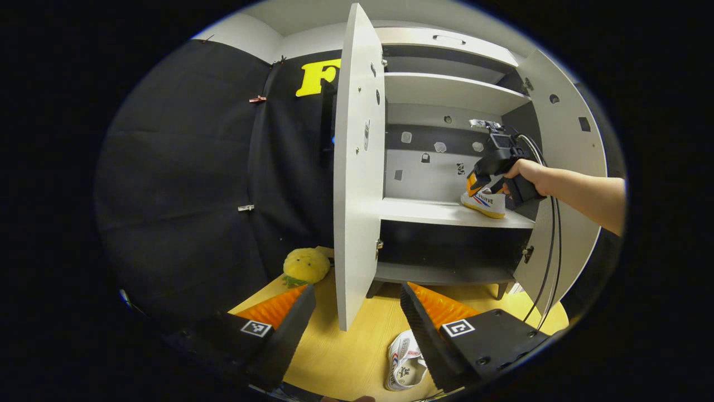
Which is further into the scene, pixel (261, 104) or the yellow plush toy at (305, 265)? Pixel (261, 104).
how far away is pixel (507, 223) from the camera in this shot Roughly 0.343m.
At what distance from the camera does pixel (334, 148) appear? Roughly 0.179m.
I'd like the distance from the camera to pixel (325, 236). Roughly 0.899m.
